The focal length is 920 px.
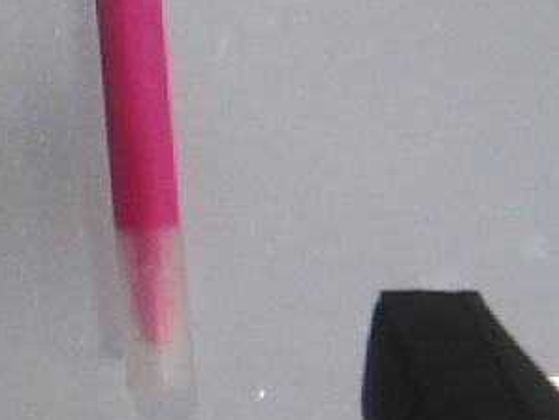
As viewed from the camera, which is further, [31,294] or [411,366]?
[31,294]

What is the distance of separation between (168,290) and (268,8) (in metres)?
0.07

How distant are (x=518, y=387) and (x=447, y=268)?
0.14m

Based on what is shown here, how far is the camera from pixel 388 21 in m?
0.23

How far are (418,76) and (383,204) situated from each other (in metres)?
0.03

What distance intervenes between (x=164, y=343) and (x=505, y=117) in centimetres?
10.2

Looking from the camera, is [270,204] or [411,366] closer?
[411,366]

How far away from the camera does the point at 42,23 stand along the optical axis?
0.731ft

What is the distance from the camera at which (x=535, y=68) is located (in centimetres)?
24.0

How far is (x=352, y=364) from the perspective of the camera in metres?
0.23

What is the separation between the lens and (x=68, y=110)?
0.735ft

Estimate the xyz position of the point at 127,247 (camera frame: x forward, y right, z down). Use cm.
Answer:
(22.2, -3.7, 0.9)

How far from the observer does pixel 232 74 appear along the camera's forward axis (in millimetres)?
230

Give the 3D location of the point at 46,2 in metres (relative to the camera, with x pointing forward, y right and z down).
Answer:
(0.223, -0.058, -0.052)

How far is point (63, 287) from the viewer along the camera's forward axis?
224 mm

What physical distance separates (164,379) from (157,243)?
0.108ft

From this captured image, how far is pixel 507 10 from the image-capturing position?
0.24 m

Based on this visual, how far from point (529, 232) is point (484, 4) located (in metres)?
0.06

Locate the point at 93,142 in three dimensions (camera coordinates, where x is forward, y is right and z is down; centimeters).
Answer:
(22.5, -4.6, -1.7)

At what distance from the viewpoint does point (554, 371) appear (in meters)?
0.24
